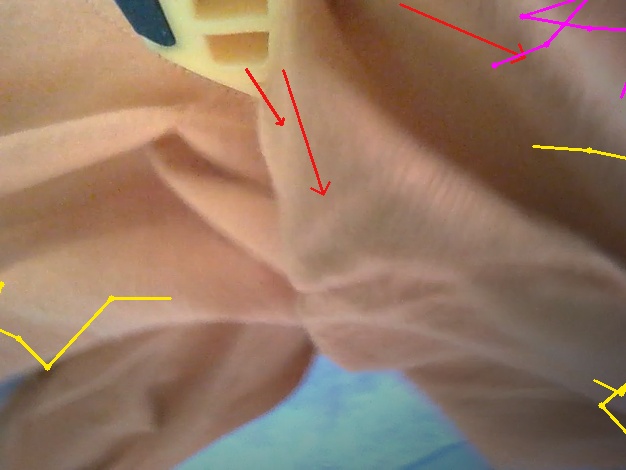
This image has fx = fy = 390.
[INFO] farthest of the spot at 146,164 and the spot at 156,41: the spot at 146,164
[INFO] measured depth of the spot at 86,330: 192 millimetres
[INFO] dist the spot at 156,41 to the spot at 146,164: 144 millimetres
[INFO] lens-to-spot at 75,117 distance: 174 millimetres
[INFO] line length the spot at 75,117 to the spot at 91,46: 33 millimetres
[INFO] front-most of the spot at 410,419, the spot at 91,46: the spot at 91,46
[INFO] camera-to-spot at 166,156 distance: 182 millimetres
